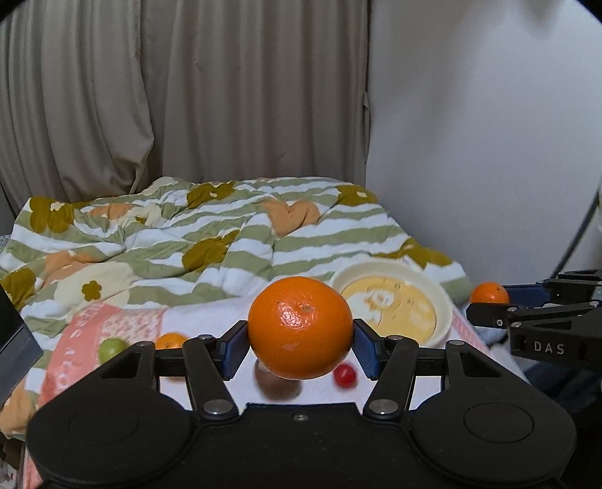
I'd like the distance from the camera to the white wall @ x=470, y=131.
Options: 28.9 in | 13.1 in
28.9 in
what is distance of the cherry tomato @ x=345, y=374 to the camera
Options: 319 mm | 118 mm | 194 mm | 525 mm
319 mm
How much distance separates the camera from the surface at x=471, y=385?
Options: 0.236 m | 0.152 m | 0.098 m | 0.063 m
0.063 m
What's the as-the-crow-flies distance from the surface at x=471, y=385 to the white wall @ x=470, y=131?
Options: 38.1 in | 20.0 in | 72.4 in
38.1 in
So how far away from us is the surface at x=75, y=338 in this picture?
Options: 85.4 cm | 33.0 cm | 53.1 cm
33.0 cm
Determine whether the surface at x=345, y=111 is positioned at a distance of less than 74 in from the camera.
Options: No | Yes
Yes
